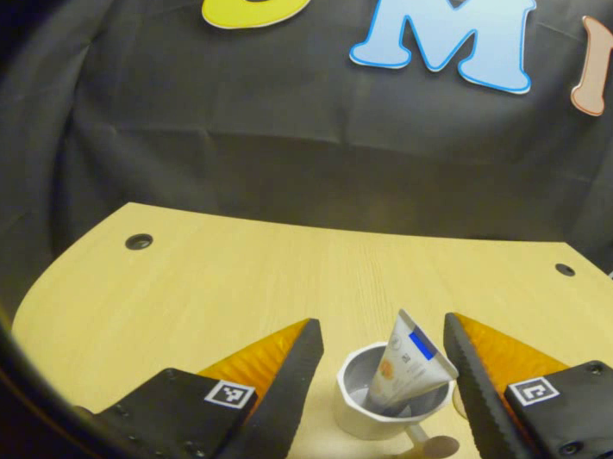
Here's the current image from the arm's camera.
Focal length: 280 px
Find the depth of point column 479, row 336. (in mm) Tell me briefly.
Roughly 103 millimetres.

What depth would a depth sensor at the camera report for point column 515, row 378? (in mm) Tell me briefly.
65 millimetres or so.

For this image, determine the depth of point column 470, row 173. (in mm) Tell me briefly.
Around 512 millimetres.

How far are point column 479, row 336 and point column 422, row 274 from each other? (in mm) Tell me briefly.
Straight line: 361 millimetres.

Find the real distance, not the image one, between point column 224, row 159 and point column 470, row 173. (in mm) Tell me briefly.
That's roughly 551 millimetres.

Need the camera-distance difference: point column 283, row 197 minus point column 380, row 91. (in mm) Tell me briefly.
Point column 283, row 197 is 142 millimetres farther back.

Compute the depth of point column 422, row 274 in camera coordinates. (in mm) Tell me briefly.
443 millimetres.

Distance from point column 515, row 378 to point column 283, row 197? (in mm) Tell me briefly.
Best guess: 578 millimetres.

